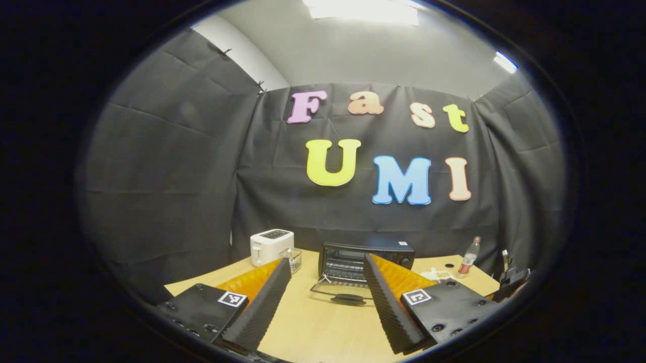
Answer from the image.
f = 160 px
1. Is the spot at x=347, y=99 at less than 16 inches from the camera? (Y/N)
N
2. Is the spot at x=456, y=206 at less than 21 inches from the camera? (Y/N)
N
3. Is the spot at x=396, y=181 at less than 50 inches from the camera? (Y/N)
Y
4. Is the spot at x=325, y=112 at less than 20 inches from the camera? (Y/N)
N
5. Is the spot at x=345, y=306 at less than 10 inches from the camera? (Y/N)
N
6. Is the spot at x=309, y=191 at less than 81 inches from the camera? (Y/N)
Y
